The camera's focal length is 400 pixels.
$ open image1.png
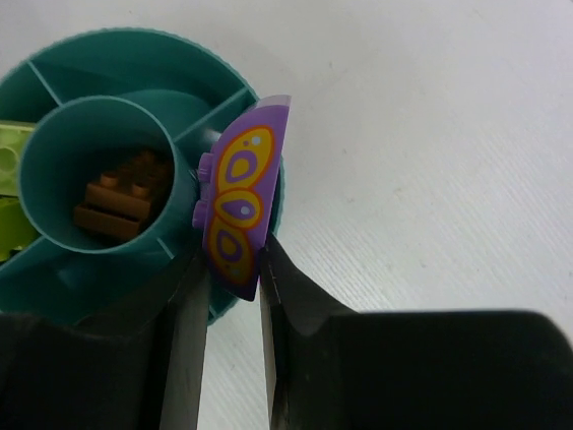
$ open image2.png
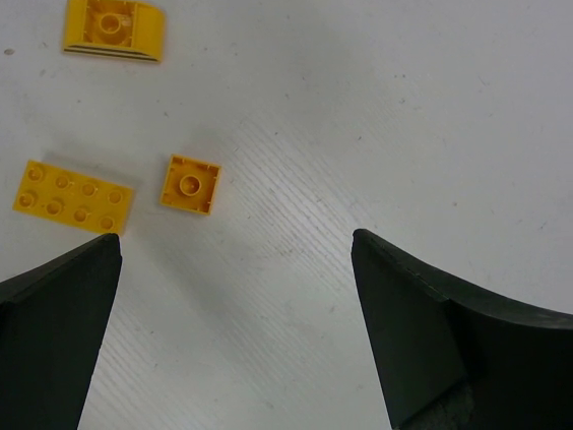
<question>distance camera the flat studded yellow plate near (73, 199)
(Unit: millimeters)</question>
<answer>Roughly 240 mm from the viewpoint.</answer>
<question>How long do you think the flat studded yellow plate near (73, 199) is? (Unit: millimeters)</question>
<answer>66 mm end to end.</answer>
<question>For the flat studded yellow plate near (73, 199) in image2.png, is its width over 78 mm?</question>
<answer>no</answer>
